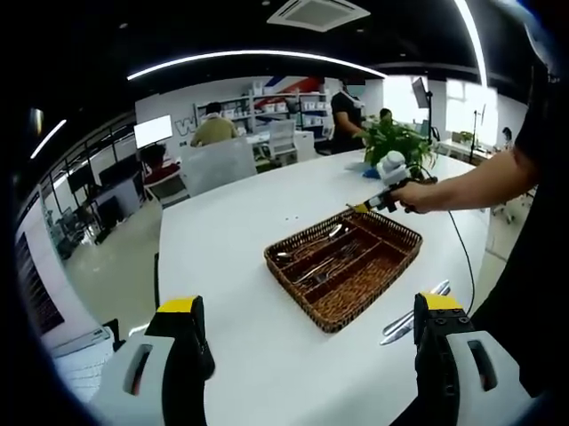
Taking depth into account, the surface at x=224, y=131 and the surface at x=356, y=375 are 245.2cm apart.
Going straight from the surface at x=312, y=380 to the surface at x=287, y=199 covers 67.3cm.
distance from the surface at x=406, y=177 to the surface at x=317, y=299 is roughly 34.4cm
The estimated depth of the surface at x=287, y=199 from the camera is 79.3cm.
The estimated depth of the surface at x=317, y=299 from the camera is 36.6cm.
